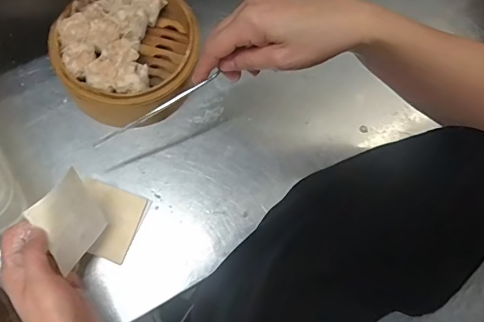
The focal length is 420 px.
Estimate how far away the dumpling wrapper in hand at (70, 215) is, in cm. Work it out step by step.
Edges: (70, 168), (64, 276)
Physical span ~ 9.9 cm
Span in pixels = sqrt((70 - 64)**2 + (276 - 168)**2) = 108 px
Depth = focal length * physical span / span in pixels = 420 * 9.9 / 108 = 38.5 cm
